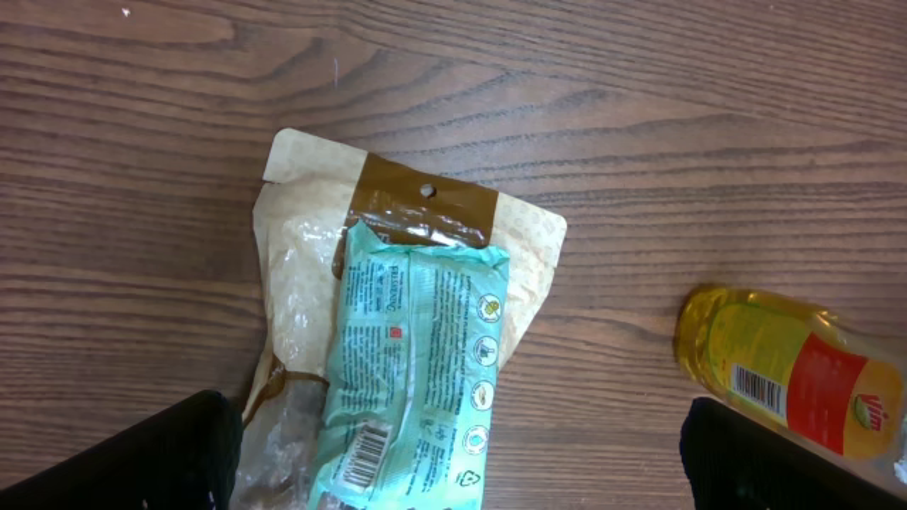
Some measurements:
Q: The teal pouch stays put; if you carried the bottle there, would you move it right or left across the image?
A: Left.
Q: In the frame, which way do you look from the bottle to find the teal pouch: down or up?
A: Up.
